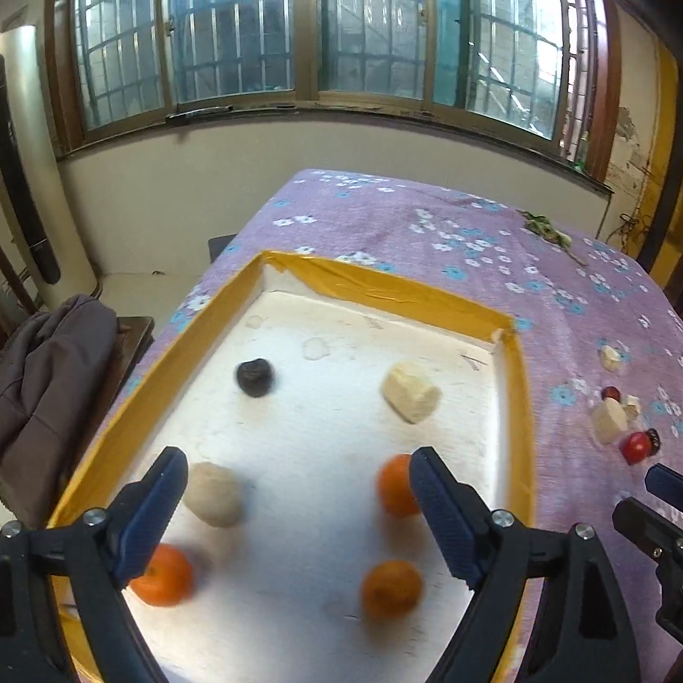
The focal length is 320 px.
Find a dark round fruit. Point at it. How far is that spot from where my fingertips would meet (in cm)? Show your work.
Where the fingertips would meet: at (295, 446), depth ≈ 13.1 cm
Dark round fruit: at (254, 375), depth ≈ 20.6 cm
Ahead = object depth - fingertip depth = 20.6 - 13.1 = 7.5 cm
Right of the fingertips ≈ -2.7 cm
Down from the fingertips ≈ -2.6 cm
Distance = √(ahead² + right² + down²) = √(7.5² + (-2.7)² + (-2.6)²) = 8.4 cm
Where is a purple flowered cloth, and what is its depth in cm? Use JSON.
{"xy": [466, 245], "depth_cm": 38.6}
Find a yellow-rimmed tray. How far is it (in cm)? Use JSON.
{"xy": [274, 610], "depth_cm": 12.9}
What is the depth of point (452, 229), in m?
0.417
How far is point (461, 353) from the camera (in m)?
0.248
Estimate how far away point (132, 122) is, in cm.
110.1
